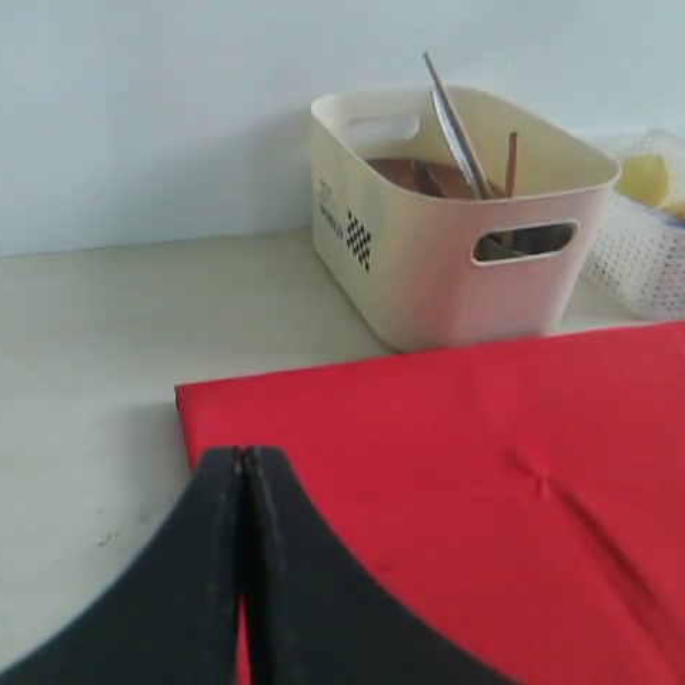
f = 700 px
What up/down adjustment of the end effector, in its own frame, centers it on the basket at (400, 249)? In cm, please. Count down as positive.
6.1
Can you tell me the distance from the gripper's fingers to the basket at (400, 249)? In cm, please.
40.0
